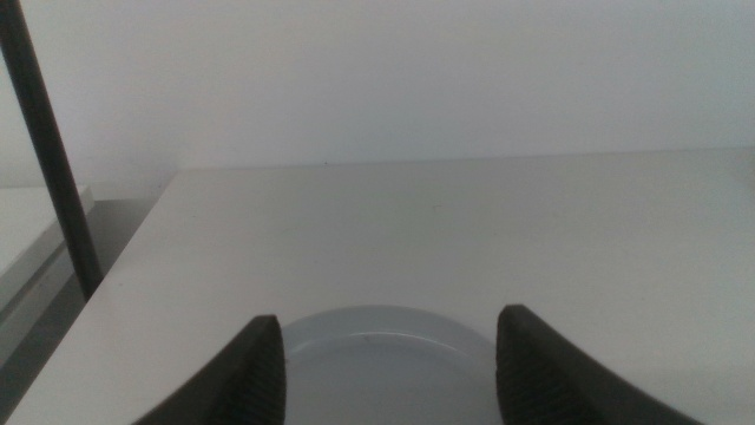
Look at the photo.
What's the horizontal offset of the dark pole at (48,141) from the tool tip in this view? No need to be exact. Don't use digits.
left twenty-four centimetres

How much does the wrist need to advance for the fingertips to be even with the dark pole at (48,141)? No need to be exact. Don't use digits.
twenty-nine centimetres

